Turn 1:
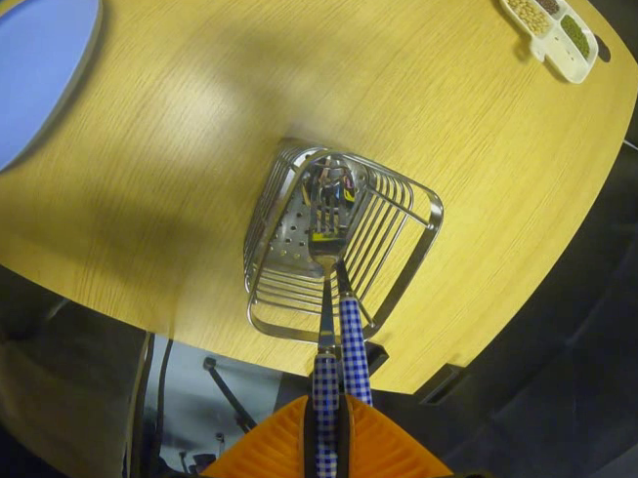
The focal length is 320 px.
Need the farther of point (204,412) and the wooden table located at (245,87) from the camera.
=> point (204,412)
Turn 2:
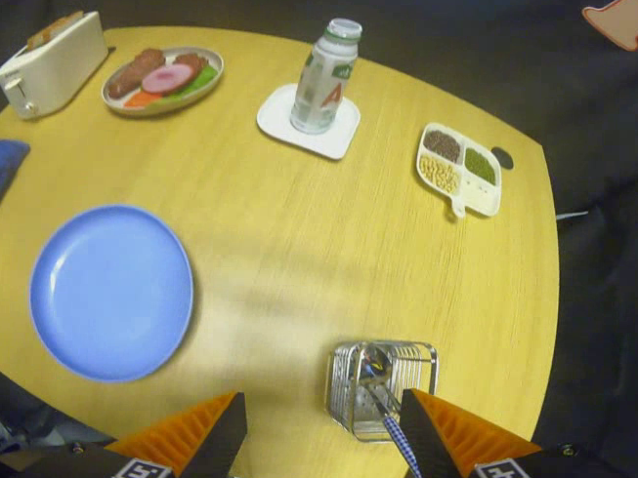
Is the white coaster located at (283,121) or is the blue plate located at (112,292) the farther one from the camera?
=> the white coaster
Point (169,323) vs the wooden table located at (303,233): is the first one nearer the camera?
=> yes
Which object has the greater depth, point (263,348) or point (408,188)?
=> point (408,188)
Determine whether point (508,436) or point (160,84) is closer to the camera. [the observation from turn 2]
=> point (508,436)
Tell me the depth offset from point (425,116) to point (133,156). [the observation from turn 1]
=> -0.037m
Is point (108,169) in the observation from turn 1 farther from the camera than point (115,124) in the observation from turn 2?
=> no
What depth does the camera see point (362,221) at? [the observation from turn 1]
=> 0.247m
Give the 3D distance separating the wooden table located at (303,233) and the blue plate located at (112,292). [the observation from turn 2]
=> 0.237m
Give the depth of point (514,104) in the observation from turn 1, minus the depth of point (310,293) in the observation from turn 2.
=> -0.111m
